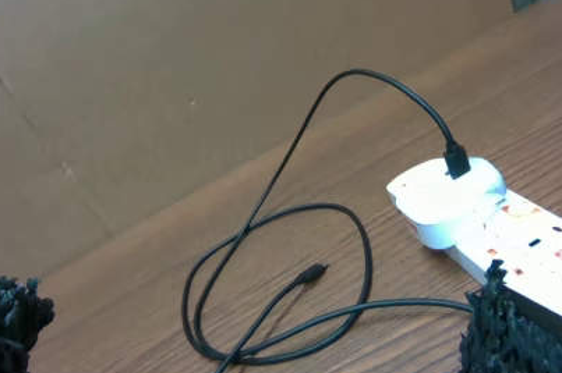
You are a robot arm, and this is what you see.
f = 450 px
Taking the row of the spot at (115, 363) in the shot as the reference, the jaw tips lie above it.
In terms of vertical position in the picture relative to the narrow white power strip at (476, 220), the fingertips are further down.
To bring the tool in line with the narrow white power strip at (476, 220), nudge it right.
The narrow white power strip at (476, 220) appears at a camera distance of 30.0 cm.
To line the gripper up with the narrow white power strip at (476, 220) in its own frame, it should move 14.5 cm to the right and 10.2 cm down.
